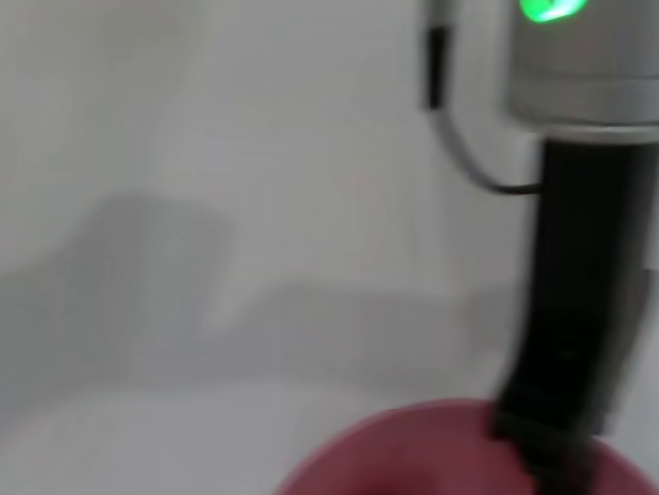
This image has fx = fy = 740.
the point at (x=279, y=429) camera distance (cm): 37
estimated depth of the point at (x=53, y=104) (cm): 48
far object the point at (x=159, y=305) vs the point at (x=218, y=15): point at (x=218, y=15)
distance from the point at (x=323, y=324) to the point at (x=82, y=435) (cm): 13
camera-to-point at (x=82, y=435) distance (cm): 35
